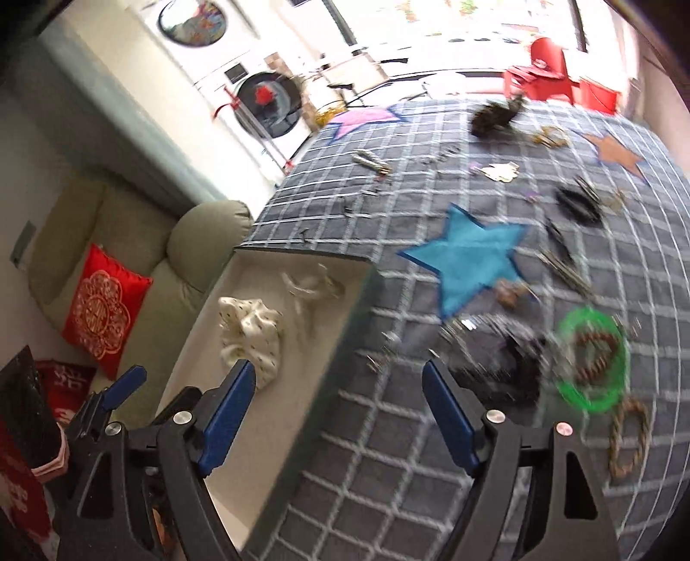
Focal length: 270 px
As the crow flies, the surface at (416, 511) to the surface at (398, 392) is 10 cm.
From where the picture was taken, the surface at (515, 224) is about 21 cm away.
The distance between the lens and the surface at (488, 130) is 28 cm.
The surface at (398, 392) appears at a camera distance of 19 cm.
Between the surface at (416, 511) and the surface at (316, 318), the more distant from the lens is the surface at (316, 318).
